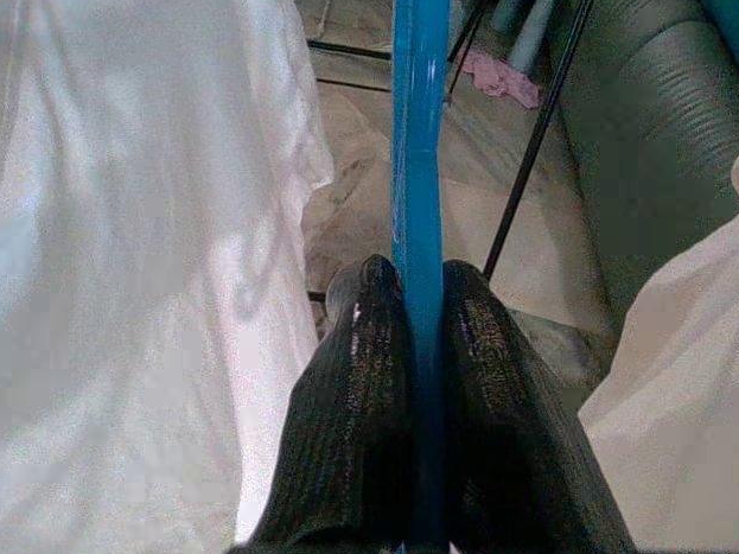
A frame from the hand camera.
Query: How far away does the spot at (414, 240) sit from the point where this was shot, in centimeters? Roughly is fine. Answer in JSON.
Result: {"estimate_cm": 8}
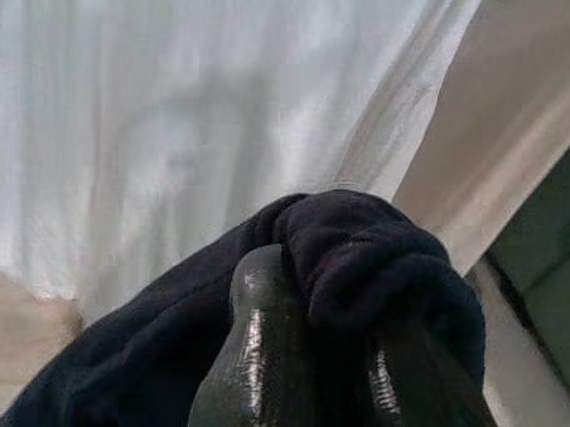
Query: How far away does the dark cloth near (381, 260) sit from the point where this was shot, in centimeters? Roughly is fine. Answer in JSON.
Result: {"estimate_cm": 7}
